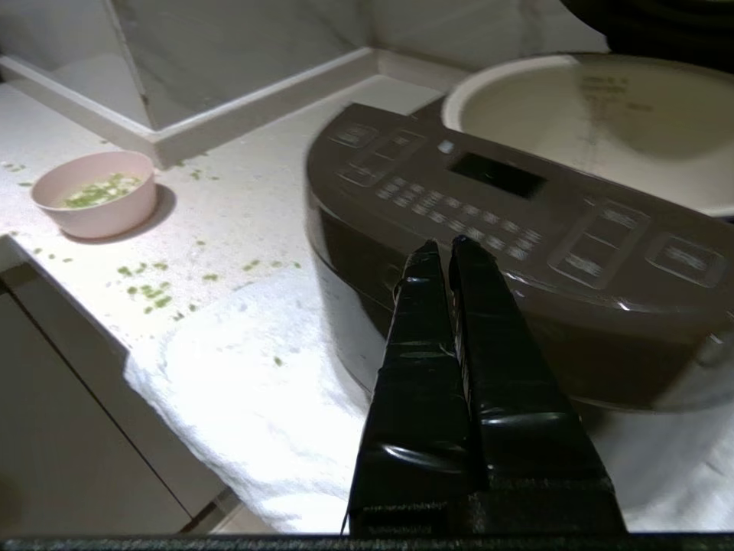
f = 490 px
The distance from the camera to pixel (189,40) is 24.3 inches.
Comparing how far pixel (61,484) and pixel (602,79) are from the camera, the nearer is pixel (602,79).
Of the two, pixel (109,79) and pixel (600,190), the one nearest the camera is pixel (600,190).
